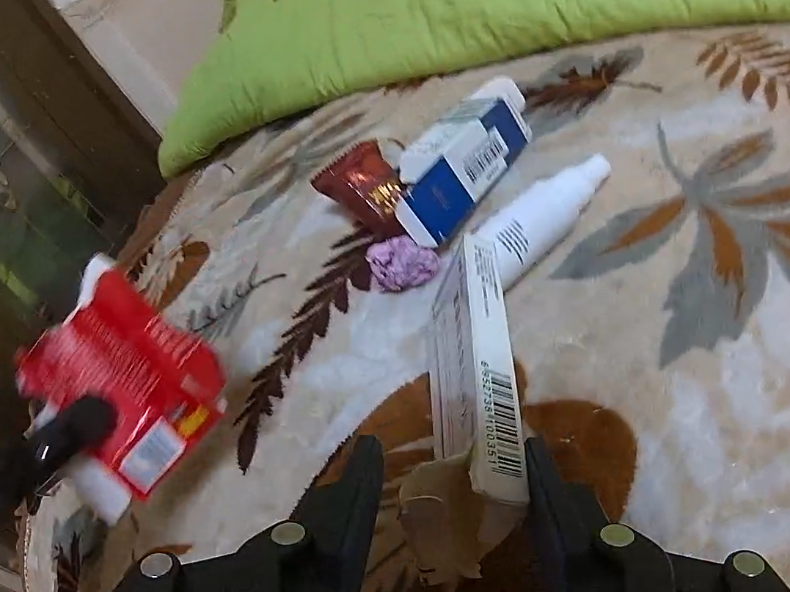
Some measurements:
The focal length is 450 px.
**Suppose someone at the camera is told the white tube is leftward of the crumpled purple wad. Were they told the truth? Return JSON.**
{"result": "no"}

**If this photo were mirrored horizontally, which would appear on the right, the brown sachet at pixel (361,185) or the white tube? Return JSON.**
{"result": "the brown sachet"}

